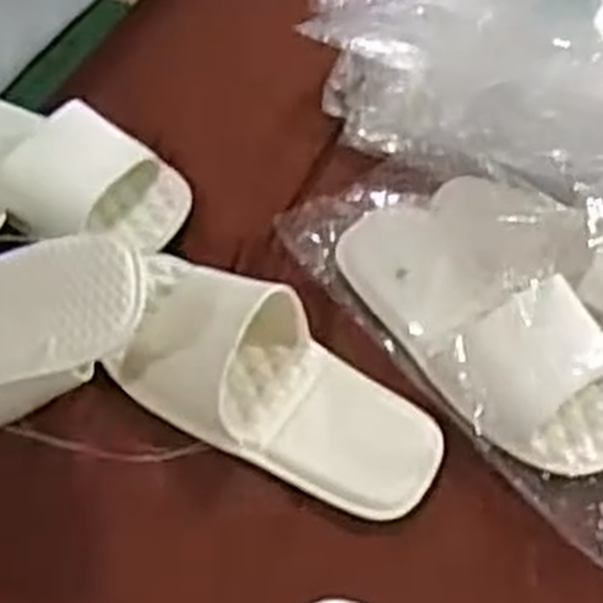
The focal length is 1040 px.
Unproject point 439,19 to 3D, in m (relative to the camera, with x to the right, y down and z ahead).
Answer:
(0.105, -0.215, 0.773)

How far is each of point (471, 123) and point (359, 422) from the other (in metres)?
0.248

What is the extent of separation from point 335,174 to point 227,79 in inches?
5.72

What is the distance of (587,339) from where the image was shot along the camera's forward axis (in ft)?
1.998

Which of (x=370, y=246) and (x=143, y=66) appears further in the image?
(x=143, y=66)

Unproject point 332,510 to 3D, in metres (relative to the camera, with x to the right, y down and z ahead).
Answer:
(0.018, 0.118, 0.600)

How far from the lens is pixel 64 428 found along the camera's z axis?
0.634 m

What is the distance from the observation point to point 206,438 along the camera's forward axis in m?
0.617

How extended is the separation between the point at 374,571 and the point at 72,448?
188mm

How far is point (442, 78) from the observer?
0.764 m

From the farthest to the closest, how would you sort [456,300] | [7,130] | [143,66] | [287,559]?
[143,66]
[7,130]
[456,300]
[287,559]

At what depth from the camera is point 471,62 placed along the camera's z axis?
0.761 m

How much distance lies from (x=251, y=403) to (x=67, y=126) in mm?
236

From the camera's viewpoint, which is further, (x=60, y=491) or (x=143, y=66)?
(x=143, y=66)

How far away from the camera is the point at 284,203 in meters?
0.746

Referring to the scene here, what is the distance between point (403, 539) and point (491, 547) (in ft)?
0.163

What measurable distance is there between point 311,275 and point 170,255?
3.71 inches

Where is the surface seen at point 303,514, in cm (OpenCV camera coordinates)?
(0.2, 12.1, 60.3)

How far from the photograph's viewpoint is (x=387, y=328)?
2.188 feet

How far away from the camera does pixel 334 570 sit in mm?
586

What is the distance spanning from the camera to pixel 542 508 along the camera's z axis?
0.597 m

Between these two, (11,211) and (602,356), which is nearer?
(602,356)

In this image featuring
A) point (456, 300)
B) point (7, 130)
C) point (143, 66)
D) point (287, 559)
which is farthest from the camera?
point (143, 66)
